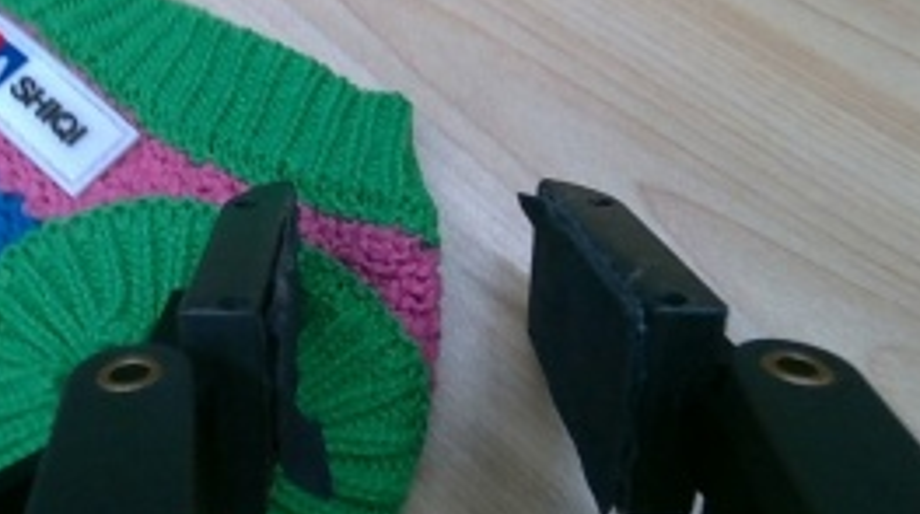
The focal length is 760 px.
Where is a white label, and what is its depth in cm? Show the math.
Position in the image: (22, 89)
Opposite edges: (1, 132), (62, 65)
Span in the image = √((62 - 1)² + (132 - 65)²) = 91 px
Physical span ≈ 1.5 cm
Depth = focal length × physical span / span in the image = 760 × 1.5 / 91 = 12.5 cm
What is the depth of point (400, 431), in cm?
8.8
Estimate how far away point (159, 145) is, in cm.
10.2
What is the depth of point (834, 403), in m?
0.061
